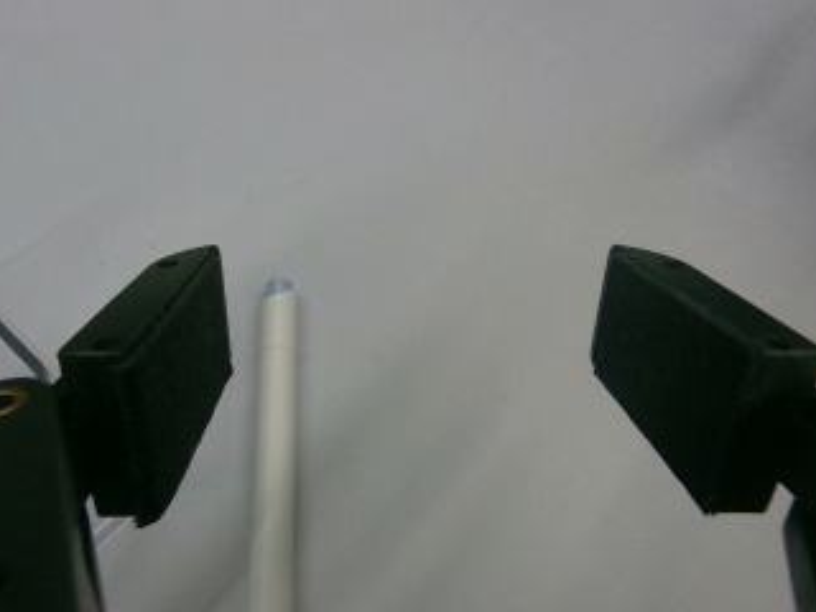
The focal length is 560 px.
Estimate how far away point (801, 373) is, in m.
0.072
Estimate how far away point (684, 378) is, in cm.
8.4
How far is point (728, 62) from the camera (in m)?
0.315
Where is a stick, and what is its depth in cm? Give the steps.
Pixel: (274, 432)
Edges: (256, 444), (297, 444)
Size in the image = 297 - 256 = 41 px
Real size ≈ 1.4 cm
Distance = focal length × real size / size in the image = 560 × 1.4 / 41 = 19.1 cm
